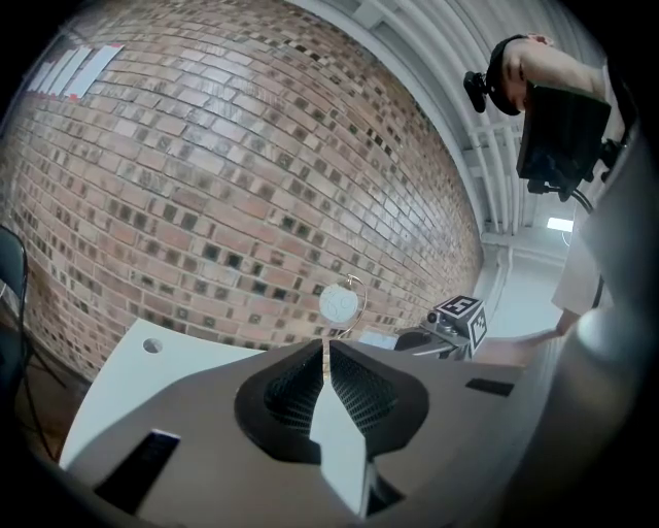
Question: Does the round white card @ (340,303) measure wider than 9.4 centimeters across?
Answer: yep

